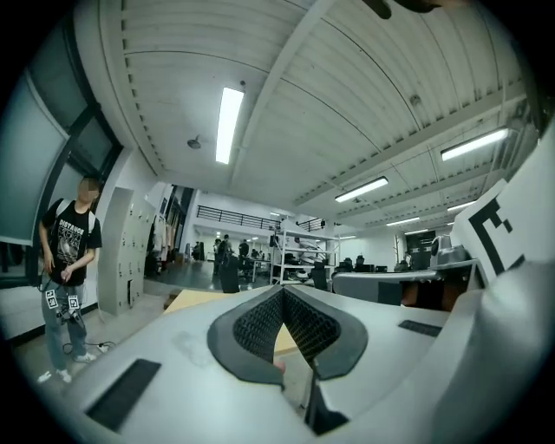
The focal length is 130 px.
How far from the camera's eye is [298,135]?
64.72 inches

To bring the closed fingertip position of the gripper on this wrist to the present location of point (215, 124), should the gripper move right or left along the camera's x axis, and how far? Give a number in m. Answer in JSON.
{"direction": "left", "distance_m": 0.897}

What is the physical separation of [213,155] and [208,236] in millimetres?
4604

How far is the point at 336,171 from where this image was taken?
2.286 meters

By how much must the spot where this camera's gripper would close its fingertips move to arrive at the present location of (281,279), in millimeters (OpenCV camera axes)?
(27, 1216, 2610)

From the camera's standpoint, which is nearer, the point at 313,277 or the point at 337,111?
the point at 337,111

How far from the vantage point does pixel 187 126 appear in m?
1.425

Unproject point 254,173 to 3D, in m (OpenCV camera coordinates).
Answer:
(-0.521, -1.003, 2.589)

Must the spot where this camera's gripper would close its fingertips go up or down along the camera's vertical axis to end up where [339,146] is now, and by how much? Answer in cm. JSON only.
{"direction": "up", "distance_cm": 118.2}

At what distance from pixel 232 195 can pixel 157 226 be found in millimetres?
1970

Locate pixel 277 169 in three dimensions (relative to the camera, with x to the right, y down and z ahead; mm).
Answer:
(-53, -1008, 2438)

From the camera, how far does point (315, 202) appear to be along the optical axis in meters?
3.747

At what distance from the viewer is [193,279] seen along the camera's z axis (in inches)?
120.29

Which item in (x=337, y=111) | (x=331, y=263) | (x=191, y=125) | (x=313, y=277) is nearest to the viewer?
(x=337, y=111)

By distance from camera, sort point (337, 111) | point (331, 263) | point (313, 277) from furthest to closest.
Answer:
point (331, 263) → point (313, 277) → point (337, 111)

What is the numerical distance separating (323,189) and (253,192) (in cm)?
172.0

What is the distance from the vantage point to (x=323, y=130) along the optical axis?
4.933 feet

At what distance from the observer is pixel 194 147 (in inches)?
55.82

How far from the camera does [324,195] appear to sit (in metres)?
3.296

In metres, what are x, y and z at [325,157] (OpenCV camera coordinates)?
(0.763, -1.071, 1.998)

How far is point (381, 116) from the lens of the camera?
109.1 cm

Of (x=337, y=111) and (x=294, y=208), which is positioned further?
(x=294, y=208)

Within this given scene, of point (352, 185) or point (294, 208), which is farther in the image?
point (294, 208)

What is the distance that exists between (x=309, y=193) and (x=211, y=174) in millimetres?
2407

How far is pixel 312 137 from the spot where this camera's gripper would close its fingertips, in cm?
202.3

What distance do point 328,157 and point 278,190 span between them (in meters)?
1.538

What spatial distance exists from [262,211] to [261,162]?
3612 mm
